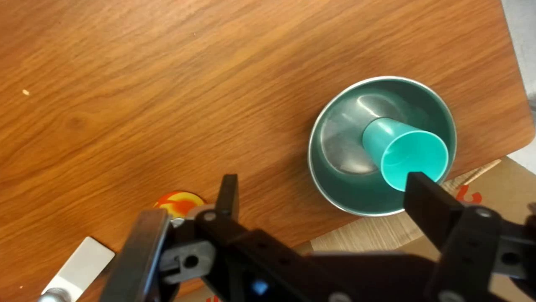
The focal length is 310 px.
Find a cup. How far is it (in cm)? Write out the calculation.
Position in the image: (404, 149)
Edges: (392, 187), (412, 127)
Span in pixels = sqrt((412 - 392)^2 + (187 - 127)^2) = 63 px
Physical span ≈ 5.1 cm
Depth = focal length * physical span / span in pixels = 310 * 5.1 / 63 = 25.1 cm
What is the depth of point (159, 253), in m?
0.095
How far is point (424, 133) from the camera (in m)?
0.240
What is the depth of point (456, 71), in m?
0.288
